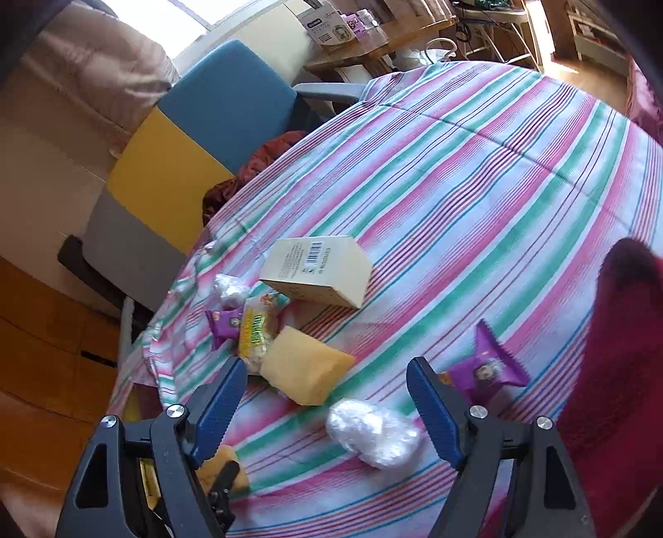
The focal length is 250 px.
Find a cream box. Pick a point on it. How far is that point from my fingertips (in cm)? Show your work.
Where the fingertips would meet: pixel (327, 358), depth ≈ 12.9 cm
Cream box: pixel (319, 269), depth ≈ 22.0 cm
Forward = object depth - fingertip depth = 22.0 - 12.9 = 9.1 cm
Right of the fingertips ≈ -0.6 cm
Down from the fingertips ≈ -5.3 cm
Total distance = √(forward² + right² + down²) = √(9.1² + (-0.6)² + (-5.3)²) = 10.5 cm
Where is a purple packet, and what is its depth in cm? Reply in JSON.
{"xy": [224, 325], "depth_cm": 31.9}
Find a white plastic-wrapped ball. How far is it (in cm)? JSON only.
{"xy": [373, 428], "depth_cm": 14.8}
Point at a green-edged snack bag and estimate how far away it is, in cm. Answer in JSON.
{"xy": [255, 331], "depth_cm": 27.4}
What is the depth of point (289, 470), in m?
0.203
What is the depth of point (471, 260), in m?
0.194
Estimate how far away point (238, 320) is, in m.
0.318
